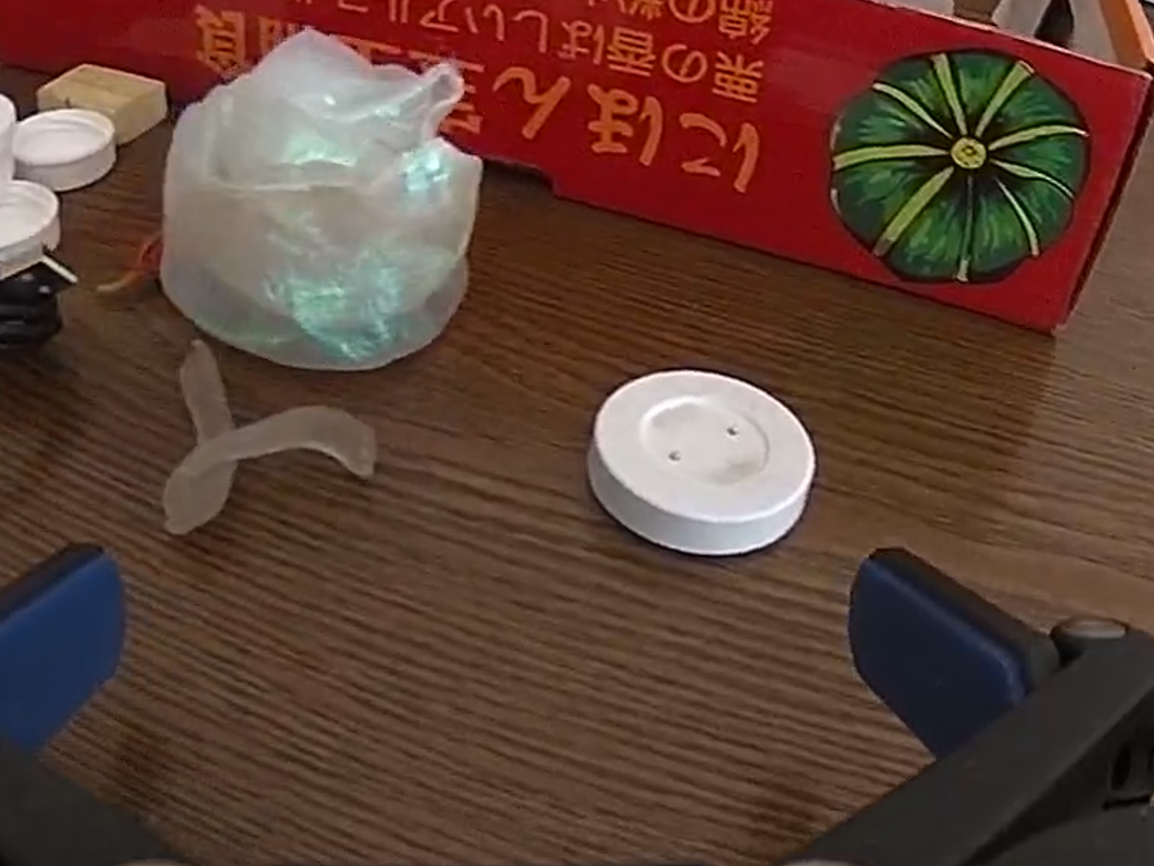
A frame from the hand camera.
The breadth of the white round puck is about 4 centimetres.
